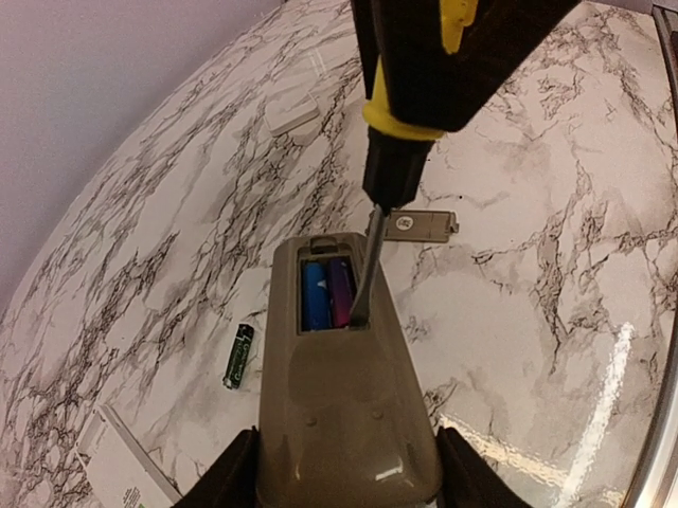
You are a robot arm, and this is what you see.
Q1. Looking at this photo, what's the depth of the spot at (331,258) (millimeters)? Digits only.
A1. 152

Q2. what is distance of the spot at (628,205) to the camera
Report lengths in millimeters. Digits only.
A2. 189

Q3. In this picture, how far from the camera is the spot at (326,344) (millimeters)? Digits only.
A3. 106

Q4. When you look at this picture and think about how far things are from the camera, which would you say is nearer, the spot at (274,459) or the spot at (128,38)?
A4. spot at (274,459)

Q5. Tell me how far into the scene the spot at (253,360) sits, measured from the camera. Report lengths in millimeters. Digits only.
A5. 220

